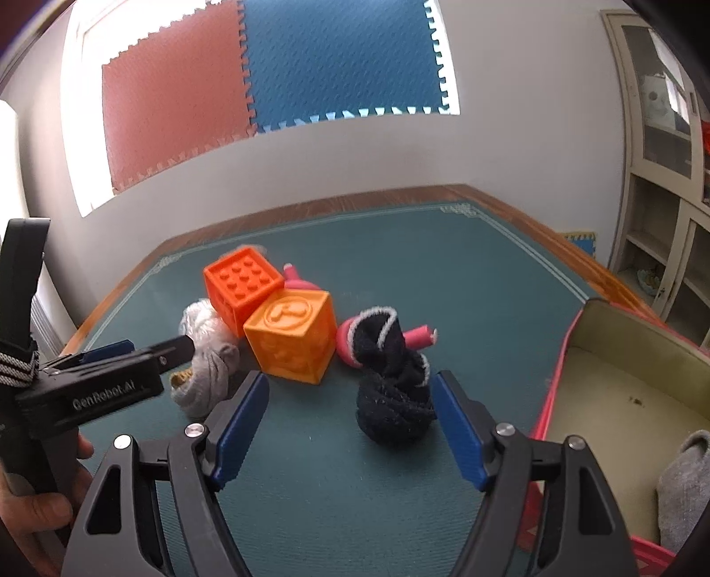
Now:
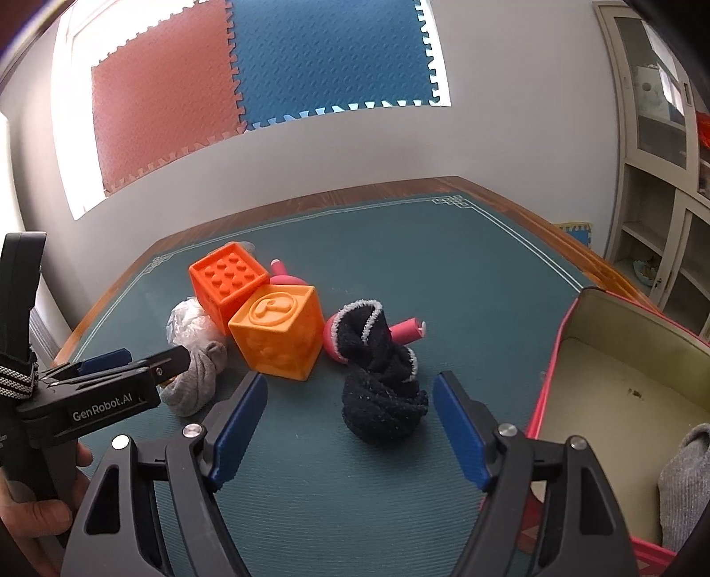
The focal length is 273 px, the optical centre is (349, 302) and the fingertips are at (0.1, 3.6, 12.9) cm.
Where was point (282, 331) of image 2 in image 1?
[298, 335]
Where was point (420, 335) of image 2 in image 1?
[432, 342]
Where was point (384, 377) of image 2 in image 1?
[398, 381]
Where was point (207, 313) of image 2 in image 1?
[220, 315]
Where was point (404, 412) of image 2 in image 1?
[417, 415]
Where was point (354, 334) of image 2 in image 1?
[370, 340]
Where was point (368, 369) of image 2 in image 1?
[383, 374]
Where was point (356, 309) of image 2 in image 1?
[372, 316]
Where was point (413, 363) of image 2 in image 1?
[426, 369]
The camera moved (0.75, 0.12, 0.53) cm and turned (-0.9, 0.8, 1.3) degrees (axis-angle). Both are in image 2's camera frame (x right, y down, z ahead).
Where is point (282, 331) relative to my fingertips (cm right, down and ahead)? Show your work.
Match in image 1: (298, 335)
Lens distortion: small
Without the rotation = (298, 335) rotated by (0.9, -0.8, -1.3) degrees = (295, 332)
Disparity in x = 295 - 282 = 13 px
Pixels from centre = 295 - 349 = -54 px
Depth = (focal length * move right - pixels from centre * move ahead) / disparity = (273 * 0.75 - (-54) * 0.53) / 13 = (204.75 - (-28.62)) / 13 = 233.37 / 13 = 18.0 cm
Right of the camera = (x - centre x) * depth / focal length = (282 - 349) * 18.0 / 273 = -4.4 cm
Down from the camera = (y - centre y) * depth / focal length = (331 - 302) * 18.0 / 273 = 1.9 cm
From the fingertips = (right, down, depth) - fingertips = (-4.4, 1.9, 18.0) - (0.1, 3.6, 12.9) = (-4.5, -1.7, 5.1) cm
Between the fingers? no
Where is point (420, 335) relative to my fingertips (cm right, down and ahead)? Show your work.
Match in image 1: (432, 342)
Lens distortion: small
Without the rotation = (432, 342) rotated by (0.9, -0.8, -1.3) degrees = (429, 336)
Disparity in x = 429 - 420 = 9 px, too small to triangulate
Depth ≈ 18.2 cm
Right of the camera ≈ 4.9 cm
Down from the camera ≈ 2.3 cm
From the fingertips = (right, down, depth) - fingertips = (4.9, 2.3, 18.2) - (0.1, 3.6, 12.9) = (4.8, -1.3, 5.3) cm
Between the fingers? no
